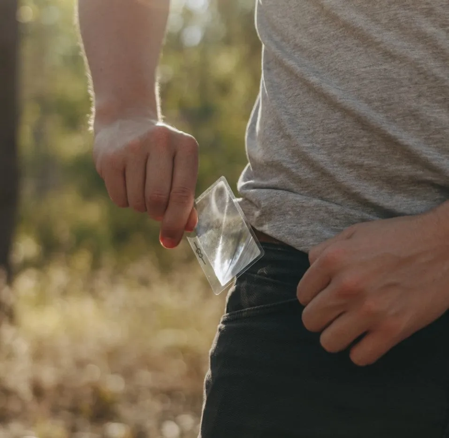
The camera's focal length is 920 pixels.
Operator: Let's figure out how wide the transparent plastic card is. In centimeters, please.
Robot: 5.1 centimetres
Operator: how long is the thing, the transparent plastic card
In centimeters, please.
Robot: 8.3 centimetres
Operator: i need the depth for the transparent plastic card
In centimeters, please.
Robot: 73.6 centimetres
